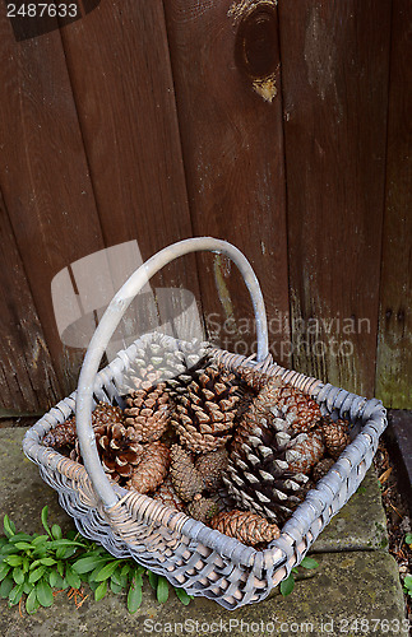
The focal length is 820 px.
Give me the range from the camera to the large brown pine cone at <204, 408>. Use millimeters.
Roughly 1032 millimetres

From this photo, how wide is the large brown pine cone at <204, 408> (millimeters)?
Roughly 75 millimetres

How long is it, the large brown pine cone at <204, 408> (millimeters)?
Roughly 109 millimetres

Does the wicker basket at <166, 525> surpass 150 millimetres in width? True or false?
True

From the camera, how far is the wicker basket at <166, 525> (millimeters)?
Roughly 884 millimetres

